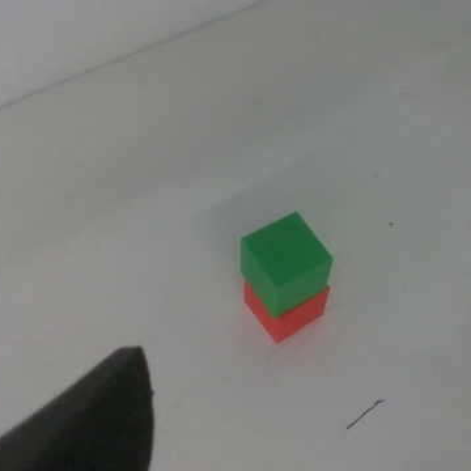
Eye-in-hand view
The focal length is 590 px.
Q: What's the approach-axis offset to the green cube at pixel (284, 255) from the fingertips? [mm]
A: About 304 mm.
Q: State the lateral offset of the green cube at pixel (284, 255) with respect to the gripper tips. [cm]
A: My estimate is 2.6 cm to the left.
